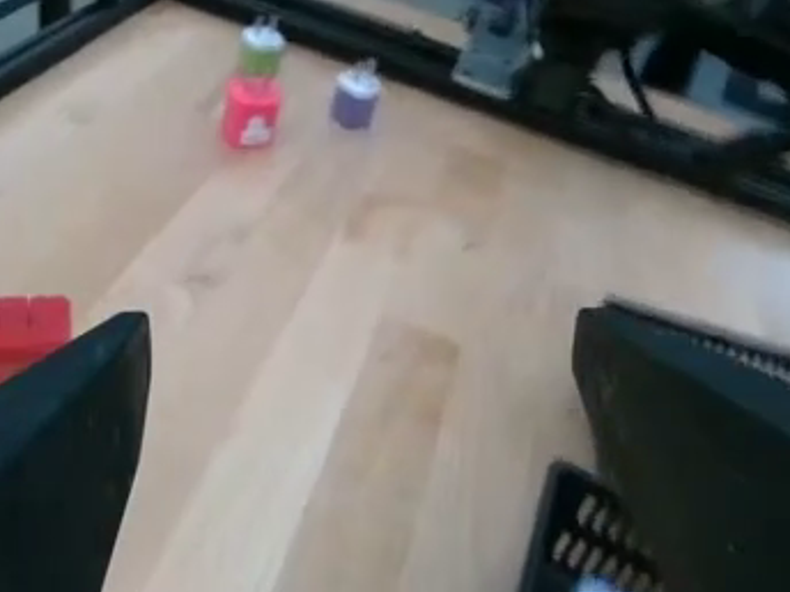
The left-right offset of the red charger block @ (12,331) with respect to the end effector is 4.9 inches to the left.
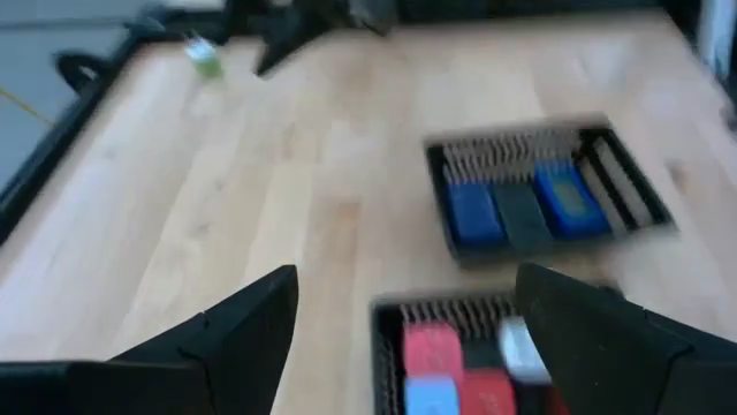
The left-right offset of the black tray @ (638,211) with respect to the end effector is 7.3 inches to the right.
